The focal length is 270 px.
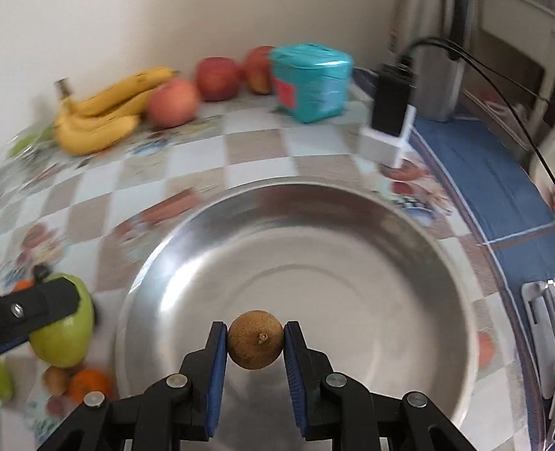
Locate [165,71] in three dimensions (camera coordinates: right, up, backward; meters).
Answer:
(-0.162, 0.242, -0.342)

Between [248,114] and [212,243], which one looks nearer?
[212,243]

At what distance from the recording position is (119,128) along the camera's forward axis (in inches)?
12.56

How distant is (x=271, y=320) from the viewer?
0.368ft

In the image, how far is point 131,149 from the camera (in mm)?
318

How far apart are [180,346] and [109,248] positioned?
12.6cm

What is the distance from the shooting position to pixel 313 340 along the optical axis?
0.169 metres

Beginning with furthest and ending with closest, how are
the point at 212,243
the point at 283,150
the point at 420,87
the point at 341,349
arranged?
1. the point at 420,87
2. the point at 283,150
3. the point at 212,243
4. the point at 341,349

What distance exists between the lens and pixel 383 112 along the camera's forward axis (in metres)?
0.240

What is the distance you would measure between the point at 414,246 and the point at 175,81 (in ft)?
1.115

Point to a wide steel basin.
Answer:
[408,292]

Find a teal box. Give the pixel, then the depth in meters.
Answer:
(311, 81), 0.275 meters

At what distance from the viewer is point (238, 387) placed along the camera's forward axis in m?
0.150

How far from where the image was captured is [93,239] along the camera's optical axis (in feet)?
0.754

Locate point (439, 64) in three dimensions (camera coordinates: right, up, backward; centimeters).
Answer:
(23.6, 23.8, -28.8)

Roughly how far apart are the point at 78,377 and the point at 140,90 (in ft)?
1.281

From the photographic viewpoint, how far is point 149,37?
342 millimetres

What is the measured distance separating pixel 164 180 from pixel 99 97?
232 mm

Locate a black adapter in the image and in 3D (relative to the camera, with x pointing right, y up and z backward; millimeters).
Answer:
[390,105], at (111, 119, -230)

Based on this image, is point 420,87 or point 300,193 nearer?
point 300,193
